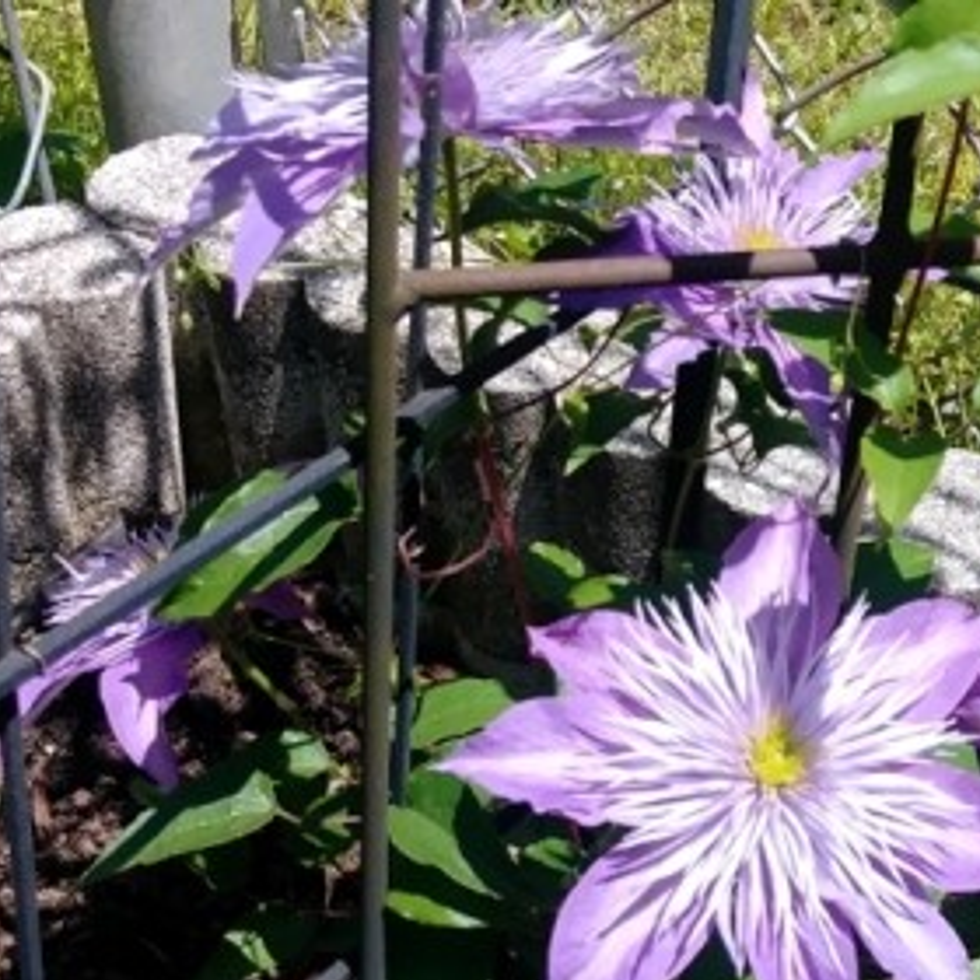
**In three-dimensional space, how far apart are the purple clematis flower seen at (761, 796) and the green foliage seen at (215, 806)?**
Approx. 18.5cm

